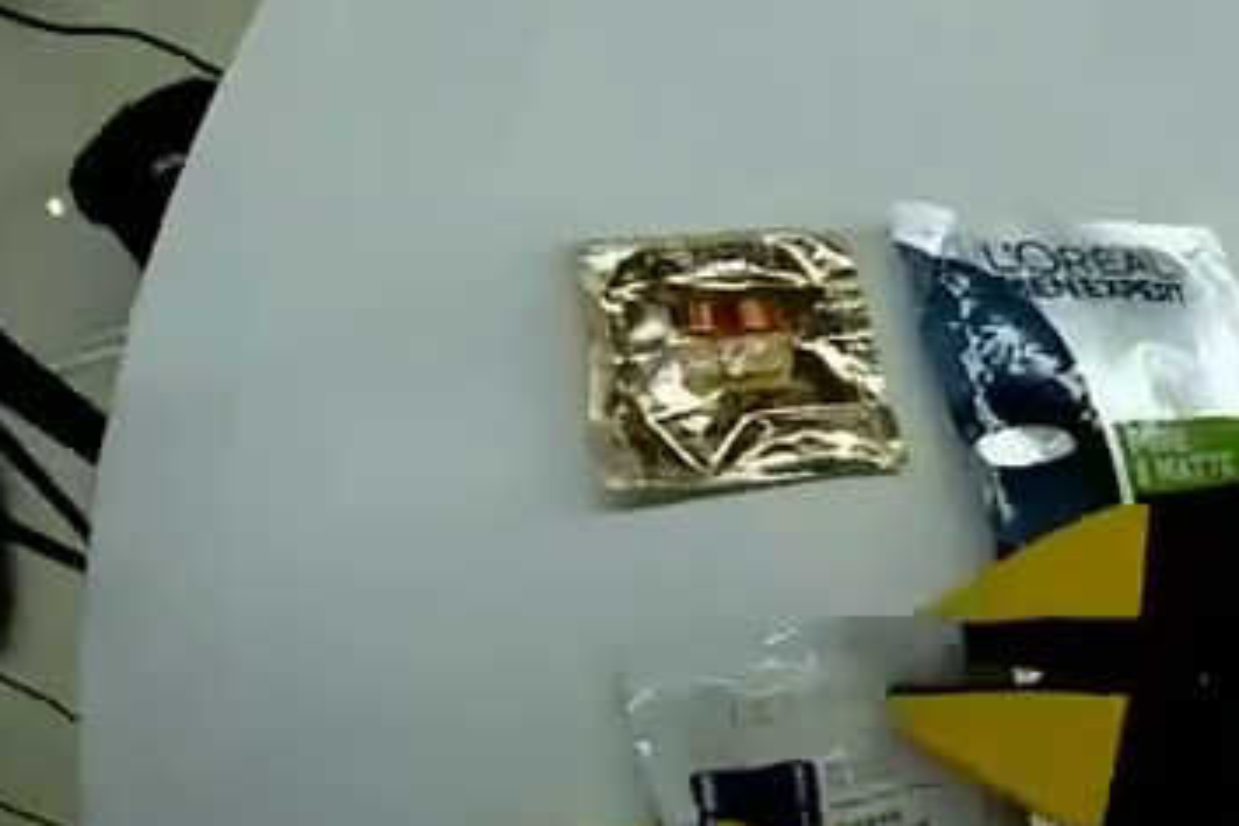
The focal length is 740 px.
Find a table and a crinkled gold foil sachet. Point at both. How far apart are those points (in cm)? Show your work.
Table: pixel (670, 29), depth ≈ 19.4 cm
Crinkled gold foil sachet: pixel (729, 358), depth ≈ 15.3 cm
Difference in the image plane ≈ 11.4 cm
Depth difference = 19.4 − 15.3 = 4.1 cm
Distance = √(difference in the image plane² + depth difference²) = √(11.4² + 4.1²) = 12.1 cm
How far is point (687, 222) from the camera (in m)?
0.167
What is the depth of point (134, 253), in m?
0.884
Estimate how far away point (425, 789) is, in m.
0.122
